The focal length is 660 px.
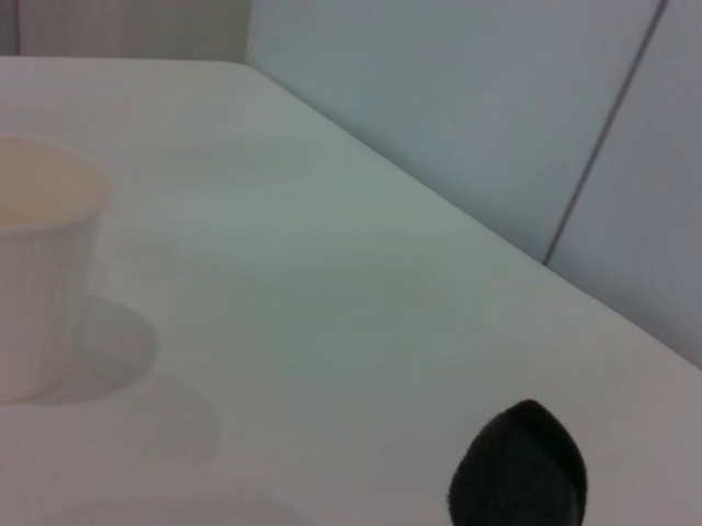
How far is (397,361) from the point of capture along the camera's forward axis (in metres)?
0.333

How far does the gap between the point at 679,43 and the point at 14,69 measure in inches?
19.34

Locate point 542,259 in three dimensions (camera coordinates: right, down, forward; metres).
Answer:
(0.127, -0.004, 0.460)

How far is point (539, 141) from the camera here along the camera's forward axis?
1.476 ft

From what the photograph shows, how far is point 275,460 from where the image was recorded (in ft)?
0.862

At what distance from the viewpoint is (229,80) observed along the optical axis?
64.9 cm

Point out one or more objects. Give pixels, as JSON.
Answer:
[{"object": "rag", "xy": [521, 465]}]

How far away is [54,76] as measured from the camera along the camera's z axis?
0.553 meters

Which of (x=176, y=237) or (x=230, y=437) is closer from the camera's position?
(x=230, y=437)

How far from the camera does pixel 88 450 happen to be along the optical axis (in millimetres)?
248

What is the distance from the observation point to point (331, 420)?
0.288m

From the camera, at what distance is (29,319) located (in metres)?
0.234

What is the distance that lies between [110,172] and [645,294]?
13.59 inches

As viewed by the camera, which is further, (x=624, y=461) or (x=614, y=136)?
(x=614, y=136)

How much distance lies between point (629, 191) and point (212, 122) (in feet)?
1.066

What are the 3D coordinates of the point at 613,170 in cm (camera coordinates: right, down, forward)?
(15.5, -5.8, 40.8)

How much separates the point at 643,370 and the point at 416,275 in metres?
0.138

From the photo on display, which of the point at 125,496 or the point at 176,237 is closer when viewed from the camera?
the point at 125,496
